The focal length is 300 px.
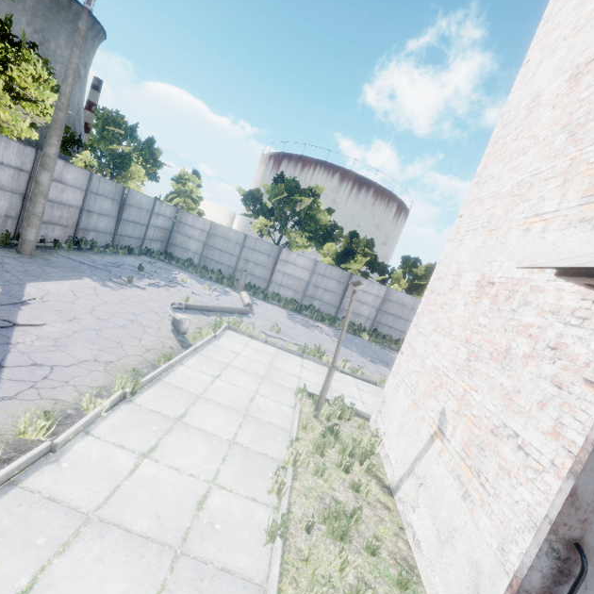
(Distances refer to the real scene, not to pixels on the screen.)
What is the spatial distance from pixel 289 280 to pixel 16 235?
15.8m

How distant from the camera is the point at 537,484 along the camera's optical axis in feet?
9.50

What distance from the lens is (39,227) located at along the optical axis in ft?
35.7

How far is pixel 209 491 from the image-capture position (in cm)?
404

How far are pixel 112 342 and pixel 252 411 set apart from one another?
3672mm

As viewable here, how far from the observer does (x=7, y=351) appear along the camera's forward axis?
17.5 feet

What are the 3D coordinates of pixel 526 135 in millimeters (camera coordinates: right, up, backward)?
(4157, 2932, -5492)

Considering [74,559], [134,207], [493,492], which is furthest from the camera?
[134,207]

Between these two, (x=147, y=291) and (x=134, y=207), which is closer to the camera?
(x=147, y=291)

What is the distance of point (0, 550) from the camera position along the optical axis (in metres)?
2.66

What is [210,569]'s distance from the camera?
3.12 m

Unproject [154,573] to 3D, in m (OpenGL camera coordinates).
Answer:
(-1.38, -2.67, -2.91)

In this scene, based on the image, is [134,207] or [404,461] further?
[134,207]

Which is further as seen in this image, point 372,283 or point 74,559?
point 372,283

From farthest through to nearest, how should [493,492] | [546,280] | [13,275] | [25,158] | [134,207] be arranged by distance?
[134,207] > [25,158] > [13,275] > [546,280] > [493,492]

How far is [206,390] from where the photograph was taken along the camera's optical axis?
6472 mm

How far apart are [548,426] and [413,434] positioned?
2.78 m

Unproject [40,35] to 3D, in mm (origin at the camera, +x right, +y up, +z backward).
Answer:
(-62636, 63674, -73165)

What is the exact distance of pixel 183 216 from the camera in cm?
2368

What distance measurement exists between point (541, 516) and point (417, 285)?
976 inches

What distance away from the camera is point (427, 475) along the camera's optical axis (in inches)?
182

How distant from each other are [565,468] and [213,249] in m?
23.4

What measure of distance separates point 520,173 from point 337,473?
5.94m
